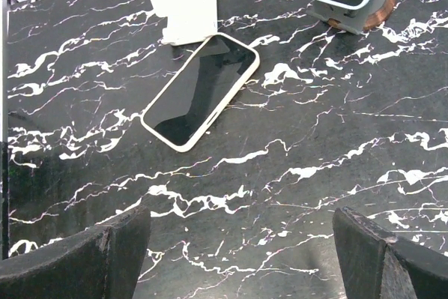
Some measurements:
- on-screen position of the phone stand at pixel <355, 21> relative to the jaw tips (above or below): above
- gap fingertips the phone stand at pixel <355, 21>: 31.4 cm
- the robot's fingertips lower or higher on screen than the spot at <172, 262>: higher
